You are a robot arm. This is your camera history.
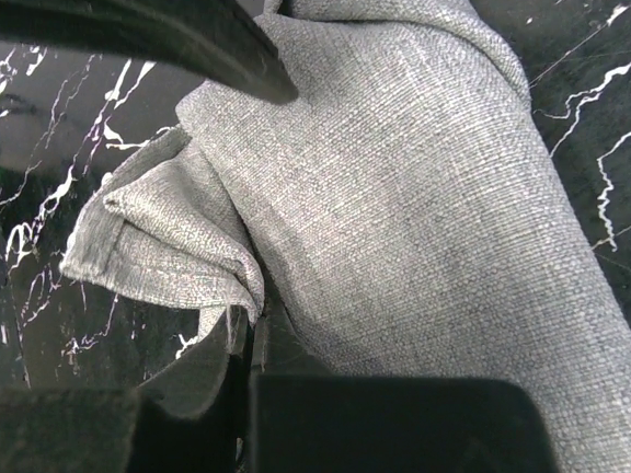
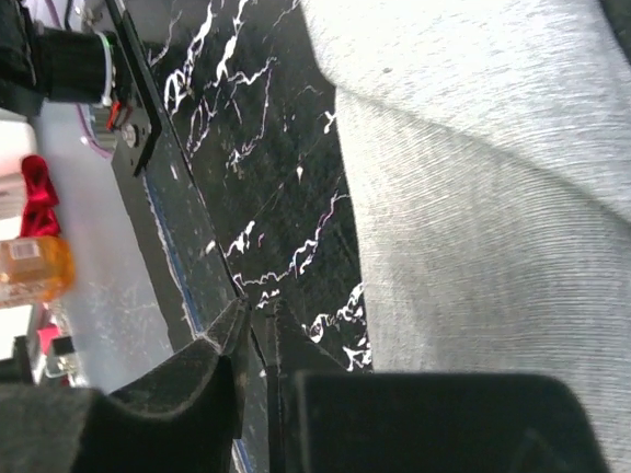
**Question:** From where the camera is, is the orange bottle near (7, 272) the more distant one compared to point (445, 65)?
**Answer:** yes

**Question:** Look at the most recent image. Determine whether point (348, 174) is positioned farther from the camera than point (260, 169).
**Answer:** no

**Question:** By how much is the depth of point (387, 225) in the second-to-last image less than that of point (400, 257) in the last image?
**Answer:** 59 mm

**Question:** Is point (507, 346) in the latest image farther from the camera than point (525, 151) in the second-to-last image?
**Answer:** yes

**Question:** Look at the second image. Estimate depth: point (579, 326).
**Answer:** 120 mm

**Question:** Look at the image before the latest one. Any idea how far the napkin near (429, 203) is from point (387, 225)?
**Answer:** 12 mm

